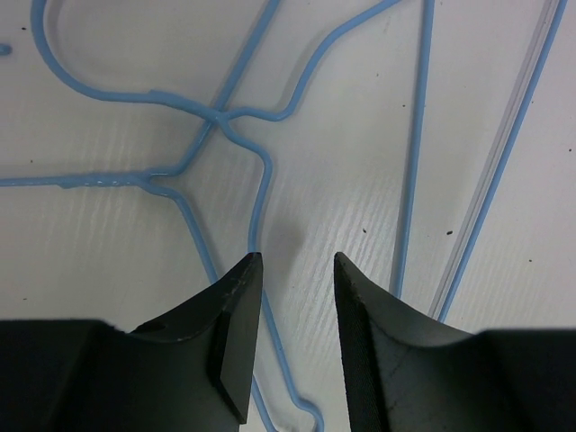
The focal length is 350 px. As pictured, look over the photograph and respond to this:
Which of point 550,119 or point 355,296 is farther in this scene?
point 550,119

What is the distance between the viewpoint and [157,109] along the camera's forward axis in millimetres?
152

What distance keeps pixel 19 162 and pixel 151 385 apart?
0.462 ft

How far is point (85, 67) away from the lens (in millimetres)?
144

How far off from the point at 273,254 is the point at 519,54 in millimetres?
166

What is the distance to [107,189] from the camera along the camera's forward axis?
15.2 cm

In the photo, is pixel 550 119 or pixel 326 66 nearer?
pixel 326 66

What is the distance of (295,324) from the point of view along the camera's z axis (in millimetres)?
177

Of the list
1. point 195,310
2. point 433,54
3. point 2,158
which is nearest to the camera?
point 195,310

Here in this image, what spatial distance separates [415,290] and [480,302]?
1.68 inches

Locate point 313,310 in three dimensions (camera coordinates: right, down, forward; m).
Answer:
(0.011, 0.047, 0.178)

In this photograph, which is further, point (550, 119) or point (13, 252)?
point (550, 119)

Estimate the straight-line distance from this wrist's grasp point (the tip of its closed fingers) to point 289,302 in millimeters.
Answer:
35

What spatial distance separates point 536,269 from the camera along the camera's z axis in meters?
0.20

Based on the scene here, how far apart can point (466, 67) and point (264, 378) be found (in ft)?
0.62

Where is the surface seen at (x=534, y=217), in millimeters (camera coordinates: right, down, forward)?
(137, 0, 198)

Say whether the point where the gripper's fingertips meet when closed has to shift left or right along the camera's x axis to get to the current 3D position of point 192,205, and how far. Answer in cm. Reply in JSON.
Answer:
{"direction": "left", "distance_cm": 4.7}

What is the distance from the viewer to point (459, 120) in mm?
181

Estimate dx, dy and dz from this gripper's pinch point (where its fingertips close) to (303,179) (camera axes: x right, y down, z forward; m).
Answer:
(0.004, -0.037, 0.020)

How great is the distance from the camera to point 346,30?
0.16m

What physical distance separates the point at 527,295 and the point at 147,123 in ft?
0.74

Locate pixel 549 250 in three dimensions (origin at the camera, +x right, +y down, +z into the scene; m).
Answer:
(0.150, 0.020, 0.203)

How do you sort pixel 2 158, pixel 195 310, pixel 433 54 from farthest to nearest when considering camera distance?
1. pixel 433 54
2. pixel 2 158
3. pixel 195 310

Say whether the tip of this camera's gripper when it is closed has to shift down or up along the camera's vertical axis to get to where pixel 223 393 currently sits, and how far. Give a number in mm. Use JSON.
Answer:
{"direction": "down", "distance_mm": 21}

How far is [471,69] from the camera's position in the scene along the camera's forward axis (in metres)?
0.18

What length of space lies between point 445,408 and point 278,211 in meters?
0.13

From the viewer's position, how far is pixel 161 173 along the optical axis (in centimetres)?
15.5
